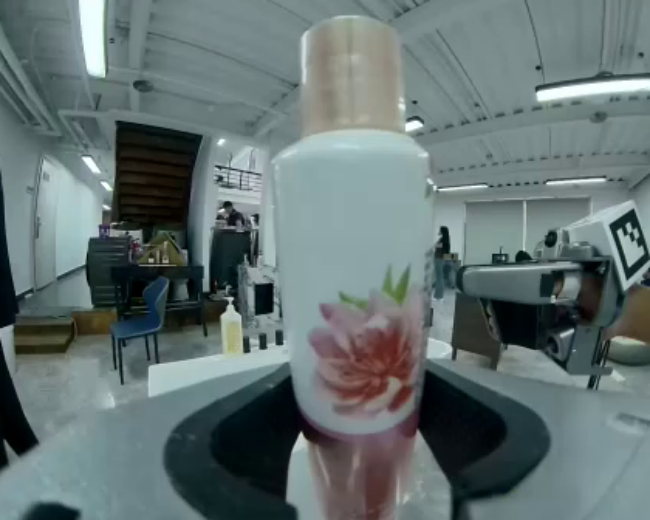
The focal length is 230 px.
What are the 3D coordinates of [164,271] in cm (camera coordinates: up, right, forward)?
(-13.8, -176.6, 234.5)

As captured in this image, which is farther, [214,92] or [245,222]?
[245,222]

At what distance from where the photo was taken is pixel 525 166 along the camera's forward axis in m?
3.360

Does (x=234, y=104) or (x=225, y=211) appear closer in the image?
(x=234, y=104)

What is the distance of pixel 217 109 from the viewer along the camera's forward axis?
270.4 cm

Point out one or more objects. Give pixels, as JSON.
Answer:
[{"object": "white bottle", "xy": [352, 291]}]

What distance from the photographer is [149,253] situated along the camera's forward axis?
2585 millimetres

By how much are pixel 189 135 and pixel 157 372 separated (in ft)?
11.869

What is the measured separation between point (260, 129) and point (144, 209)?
9.304 ft

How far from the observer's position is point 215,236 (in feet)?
11.261

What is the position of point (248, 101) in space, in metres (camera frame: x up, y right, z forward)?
(1.761, -0.891, 2.265)

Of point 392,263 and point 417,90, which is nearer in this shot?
point 392,263

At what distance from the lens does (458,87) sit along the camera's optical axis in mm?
1861

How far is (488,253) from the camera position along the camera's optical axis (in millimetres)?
5255

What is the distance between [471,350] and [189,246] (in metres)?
4.418

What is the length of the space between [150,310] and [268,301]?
4.971 feet

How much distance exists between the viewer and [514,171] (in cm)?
355.4

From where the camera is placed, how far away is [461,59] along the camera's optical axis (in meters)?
1.470
